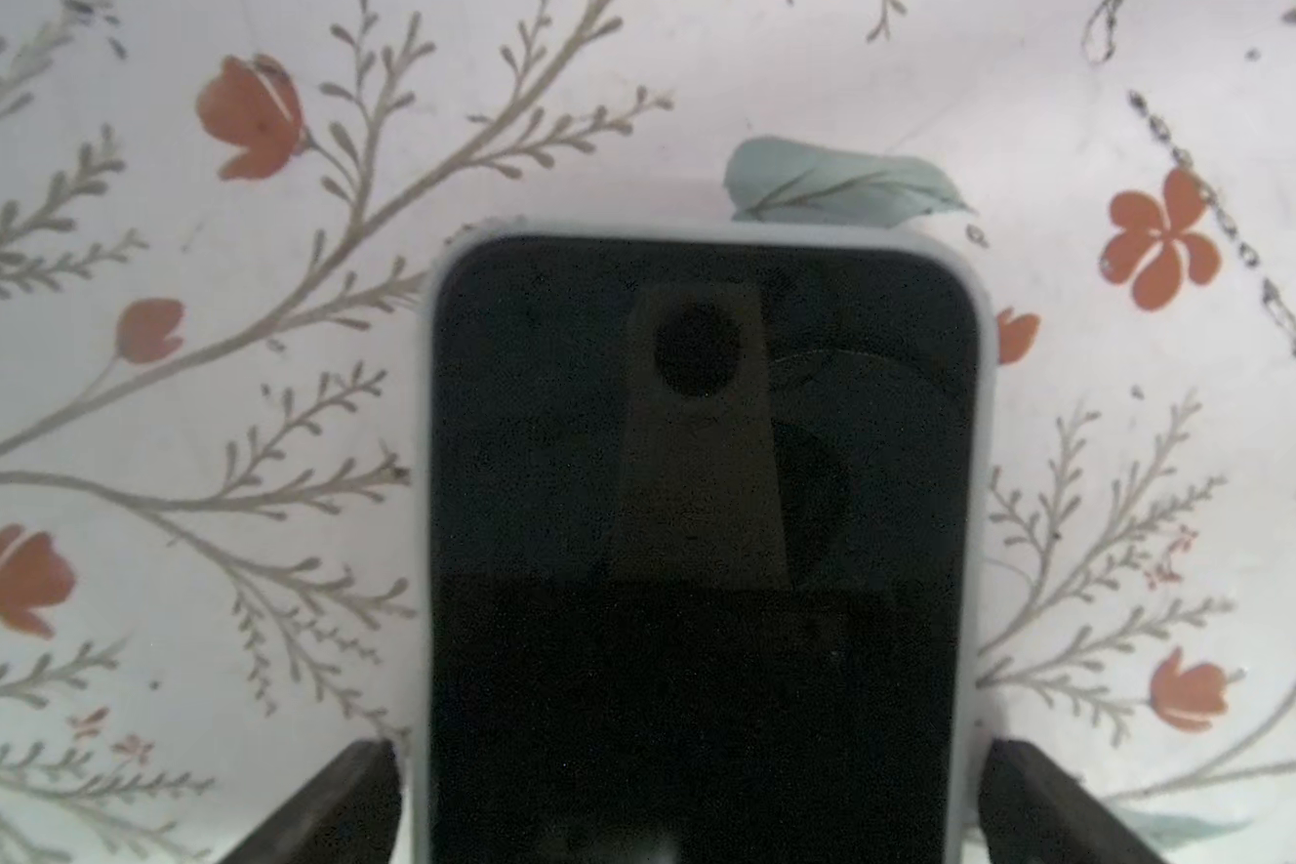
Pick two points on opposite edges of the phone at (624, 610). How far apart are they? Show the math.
Real size ≈ 6.8 cm
Edges: (431, 605), (966, 619)
Size in the image = √((966 - 431)² + (619 - 605)²) = 535 px
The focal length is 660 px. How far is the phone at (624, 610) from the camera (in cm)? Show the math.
Depth = focal length · real size / size in the image = 660 · 6.8 / 535 = 8.4 cm
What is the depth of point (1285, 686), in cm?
8.8
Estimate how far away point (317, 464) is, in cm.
9.0
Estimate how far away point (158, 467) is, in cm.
9.1
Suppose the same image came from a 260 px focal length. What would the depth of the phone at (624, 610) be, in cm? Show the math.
Depth = focal length · real size / size in the image = 260 · 6.8 / 535 = 3.3 cm
